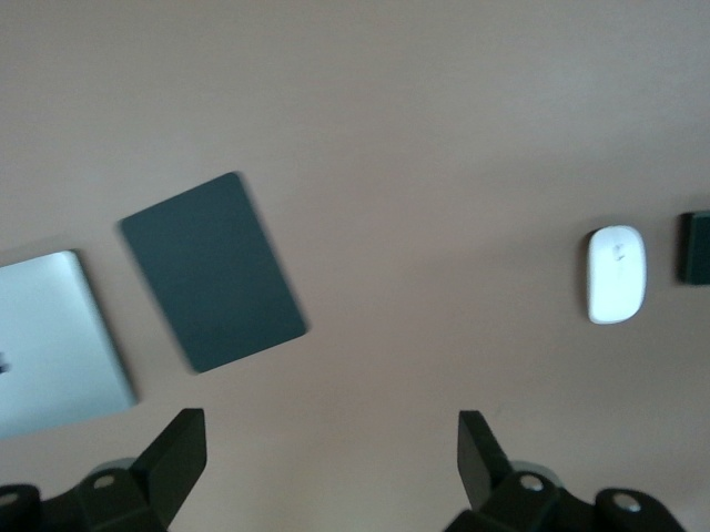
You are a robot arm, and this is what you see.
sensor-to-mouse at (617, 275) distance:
48 centimeters
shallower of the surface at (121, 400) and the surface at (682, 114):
The surface at (682, 114)
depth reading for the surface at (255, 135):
47 centimeters
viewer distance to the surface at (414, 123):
47 centimeters
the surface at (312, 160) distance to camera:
48 centimeters
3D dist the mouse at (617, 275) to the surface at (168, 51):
55 centimeters
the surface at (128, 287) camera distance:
52 centimeters
